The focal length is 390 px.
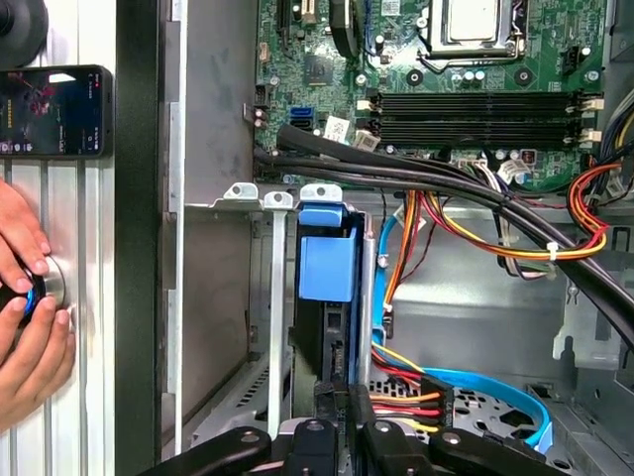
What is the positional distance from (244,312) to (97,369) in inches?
6.76

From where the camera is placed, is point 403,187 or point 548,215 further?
point 548,215

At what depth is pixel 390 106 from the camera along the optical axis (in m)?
0.287

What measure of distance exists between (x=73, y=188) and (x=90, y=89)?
0.301ft

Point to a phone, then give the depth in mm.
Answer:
(54, 110), 347 mm

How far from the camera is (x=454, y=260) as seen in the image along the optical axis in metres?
0.309

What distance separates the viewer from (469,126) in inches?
11.02

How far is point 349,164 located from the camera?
0.230 meters

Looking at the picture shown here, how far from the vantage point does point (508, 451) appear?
0.098 metres

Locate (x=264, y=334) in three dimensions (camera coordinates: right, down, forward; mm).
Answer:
(-44, 77, 329)

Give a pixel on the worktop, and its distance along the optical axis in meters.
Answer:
[93, 297], 0.366 meters

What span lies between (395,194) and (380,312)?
10.7cm

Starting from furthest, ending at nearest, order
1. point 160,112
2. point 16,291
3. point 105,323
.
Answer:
1. point 105,323
2. point 16,291
3. point 160,112

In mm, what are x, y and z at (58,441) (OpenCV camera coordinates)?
(-252, 194, 377)

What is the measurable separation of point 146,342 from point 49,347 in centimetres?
26.3

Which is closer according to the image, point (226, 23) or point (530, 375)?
point (226, 23)

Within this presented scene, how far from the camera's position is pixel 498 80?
27.9 centimetres

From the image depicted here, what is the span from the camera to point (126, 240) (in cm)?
15.9

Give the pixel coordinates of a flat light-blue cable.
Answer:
(496, 382)

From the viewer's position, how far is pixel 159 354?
162 mm
